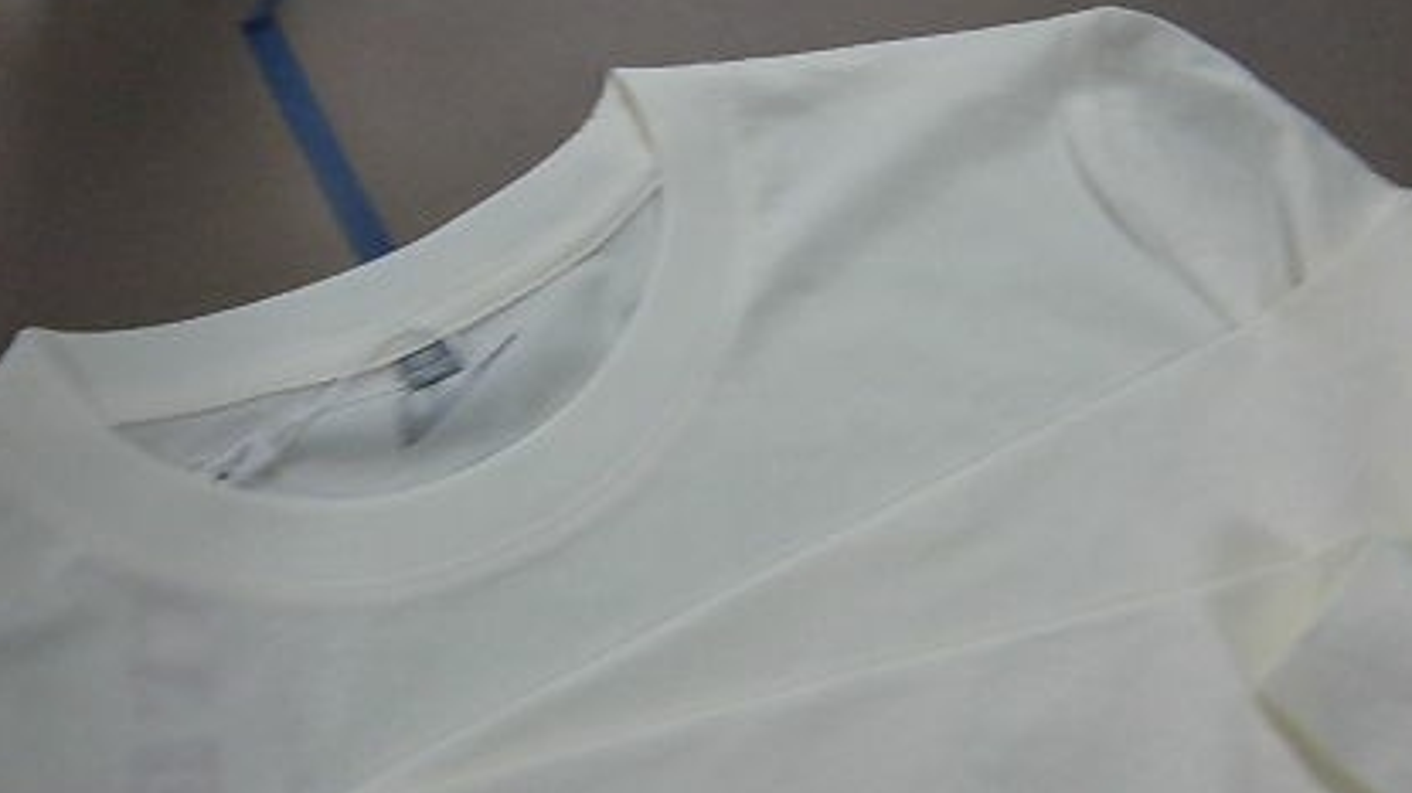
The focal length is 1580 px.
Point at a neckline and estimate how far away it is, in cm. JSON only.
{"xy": [59, 393], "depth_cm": 38.7}
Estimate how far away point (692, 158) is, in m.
0.426
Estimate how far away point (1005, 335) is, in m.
0.408
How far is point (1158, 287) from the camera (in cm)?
41.7
